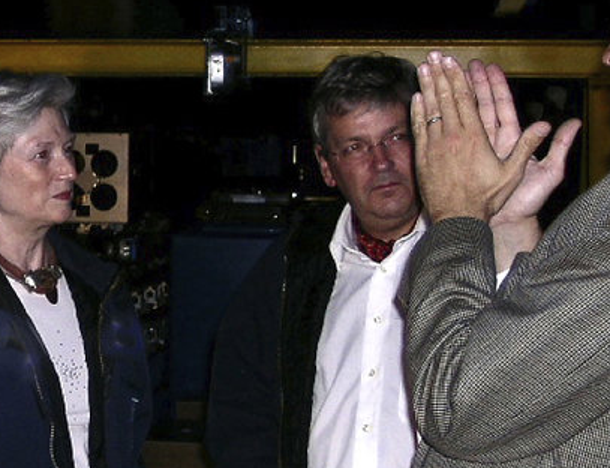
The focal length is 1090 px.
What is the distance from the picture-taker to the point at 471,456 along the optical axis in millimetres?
1273

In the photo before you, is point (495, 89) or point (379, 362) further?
point (379, 362)

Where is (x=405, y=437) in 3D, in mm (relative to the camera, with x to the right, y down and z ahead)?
(203, 412, 2211)

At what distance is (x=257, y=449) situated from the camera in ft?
8.05

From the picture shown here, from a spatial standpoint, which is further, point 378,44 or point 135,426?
point 378,44

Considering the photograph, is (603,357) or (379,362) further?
(379,362)

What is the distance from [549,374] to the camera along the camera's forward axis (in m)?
1.18

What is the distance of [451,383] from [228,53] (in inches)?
224

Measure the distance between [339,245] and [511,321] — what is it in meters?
1.25

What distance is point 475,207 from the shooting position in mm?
1359

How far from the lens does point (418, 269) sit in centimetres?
134

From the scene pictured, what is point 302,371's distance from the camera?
7.71 ft

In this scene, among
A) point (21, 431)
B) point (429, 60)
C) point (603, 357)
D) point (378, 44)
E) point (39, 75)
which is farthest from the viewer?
point (378, 44)

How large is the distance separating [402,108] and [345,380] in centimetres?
64

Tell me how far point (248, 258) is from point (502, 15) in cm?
232

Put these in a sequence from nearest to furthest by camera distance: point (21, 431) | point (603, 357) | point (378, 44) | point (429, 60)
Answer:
point (603, 357) → point (429, 60) → point (21, 431) → point (378, 44)

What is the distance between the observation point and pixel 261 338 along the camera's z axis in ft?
8.11

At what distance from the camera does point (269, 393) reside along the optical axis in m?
2.48

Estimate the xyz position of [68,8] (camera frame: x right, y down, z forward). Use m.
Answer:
(-1.48, -1.41, 6.75)

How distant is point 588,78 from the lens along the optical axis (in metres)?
7.64

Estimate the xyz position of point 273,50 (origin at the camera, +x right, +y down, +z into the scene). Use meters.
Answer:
(-0.22, -1.27, 7.52)

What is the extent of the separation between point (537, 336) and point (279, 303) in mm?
1289

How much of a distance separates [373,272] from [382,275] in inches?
1.1
